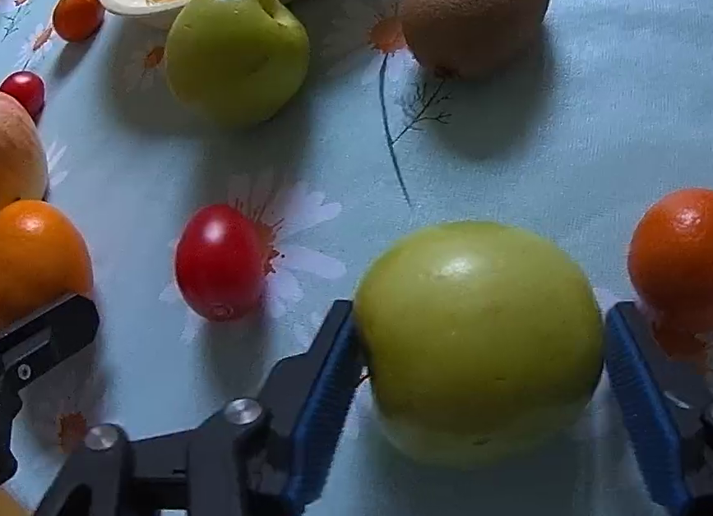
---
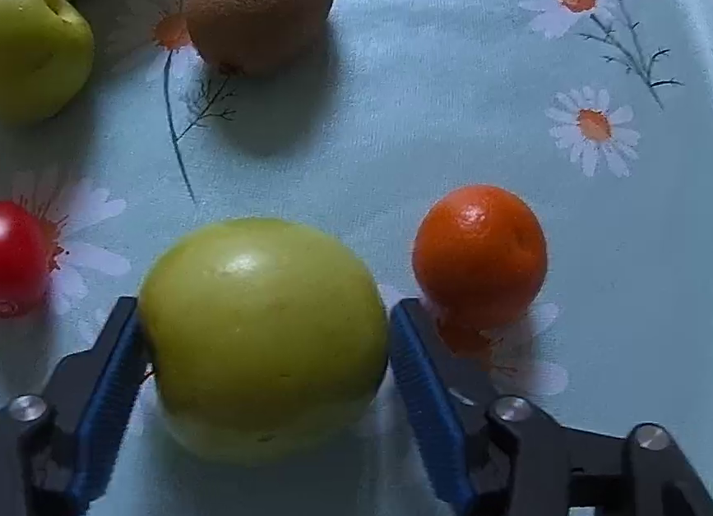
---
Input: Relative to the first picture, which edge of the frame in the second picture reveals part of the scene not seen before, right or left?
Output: right
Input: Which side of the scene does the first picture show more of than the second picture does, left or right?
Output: left
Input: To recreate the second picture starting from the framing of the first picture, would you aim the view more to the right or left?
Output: right
